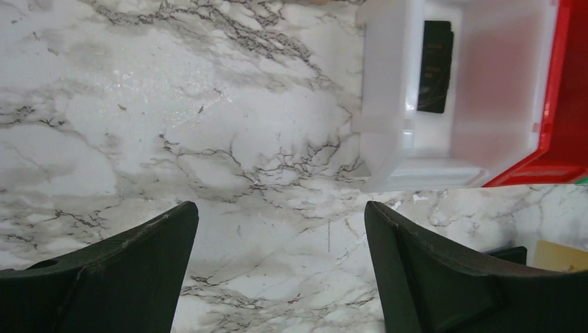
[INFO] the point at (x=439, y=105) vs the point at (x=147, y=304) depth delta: 7.4in.
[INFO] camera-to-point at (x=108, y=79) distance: 8.4in.
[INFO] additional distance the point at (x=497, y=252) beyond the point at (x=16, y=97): 5.1in.
